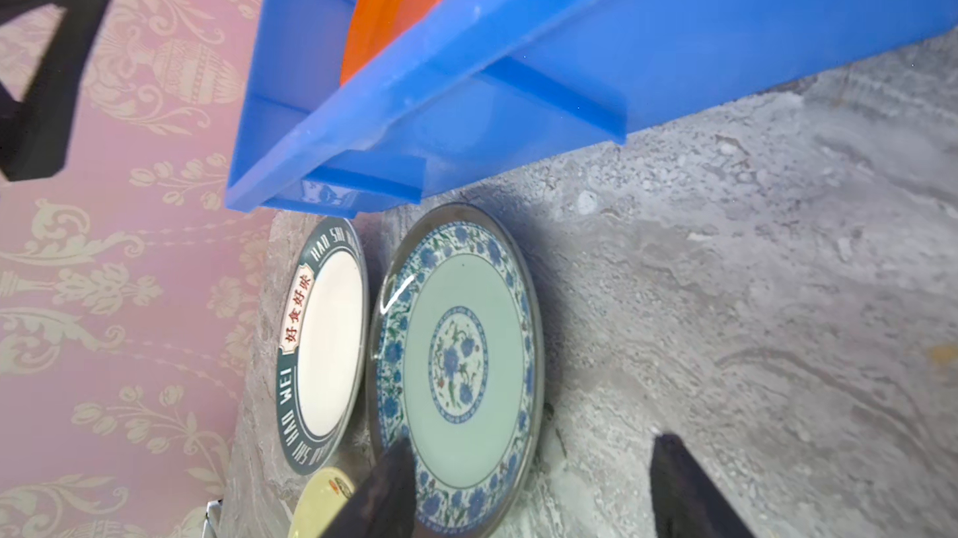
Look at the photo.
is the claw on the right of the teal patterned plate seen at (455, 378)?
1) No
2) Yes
2)
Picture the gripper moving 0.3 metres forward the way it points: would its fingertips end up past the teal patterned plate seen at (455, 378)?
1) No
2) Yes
2)
